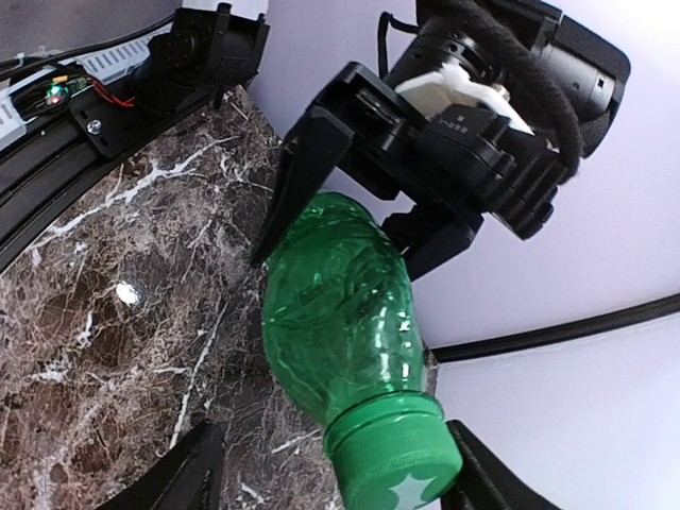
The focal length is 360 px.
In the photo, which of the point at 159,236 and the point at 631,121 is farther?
the point at 631,121

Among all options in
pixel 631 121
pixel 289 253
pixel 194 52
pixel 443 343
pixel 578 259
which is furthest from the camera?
pixel 443 343

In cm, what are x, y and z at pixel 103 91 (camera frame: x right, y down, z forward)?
(-22.6, -16.4, 28.9)

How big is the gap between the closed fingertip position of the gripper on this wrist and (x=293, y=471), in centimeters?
35.2

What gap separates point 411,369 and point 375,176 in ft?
0.410

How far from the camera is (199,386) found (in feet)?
1.048

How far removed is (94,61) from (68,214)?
17.5 cm

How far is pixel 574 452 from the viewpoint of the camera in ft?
1.595

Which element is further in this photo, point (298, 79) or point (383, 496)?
point (298, 79)

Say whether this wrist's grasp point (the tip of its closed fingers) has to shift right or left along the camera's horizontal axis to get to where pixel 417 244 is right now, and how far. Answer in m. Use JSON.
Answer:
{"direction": "right", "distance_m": 0.042}

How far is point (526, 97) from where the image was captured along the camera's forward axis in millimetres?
167

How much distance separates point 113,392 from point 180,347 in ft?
0.262

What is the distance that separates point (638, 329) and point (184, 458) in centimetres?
83.8

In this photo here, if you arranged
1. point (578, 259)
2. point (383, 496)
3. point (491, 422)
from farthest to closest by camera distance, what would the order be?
point (491, 422), point (578, 259), point (383, 496)

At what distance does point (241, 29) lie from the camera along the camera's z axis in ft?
0.880

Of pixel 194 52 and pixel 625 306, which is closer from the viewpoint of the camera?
pixel 194 52

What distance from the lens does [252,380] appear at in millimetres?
372

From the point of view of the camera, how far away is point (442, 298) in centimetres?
71.3

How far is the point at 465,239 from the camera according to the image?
16.9cm

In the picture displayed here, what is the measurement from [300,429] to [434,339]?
1.622 feet

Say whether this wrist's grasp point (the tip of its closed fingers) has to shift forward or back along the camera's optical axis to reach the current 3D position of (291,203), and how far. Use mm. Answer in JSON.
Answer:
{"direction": "forward", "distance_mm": 59}

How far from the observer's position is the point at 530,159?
8.0 cm

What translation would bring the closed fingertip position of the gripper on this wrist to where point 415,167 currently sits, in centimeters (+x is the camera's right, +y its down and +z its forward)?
(3.8, -9.1, 6.2)

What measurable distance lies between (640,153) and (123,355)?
693mm

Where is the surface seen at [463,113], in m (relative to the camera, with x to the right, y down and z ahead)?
(0.039, -0.042, 0.097)

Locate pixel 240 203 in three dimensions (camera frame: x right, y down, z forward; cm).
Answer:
(-10.8, -6.3, 42.6)

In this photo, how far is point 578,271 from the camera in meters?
0.570
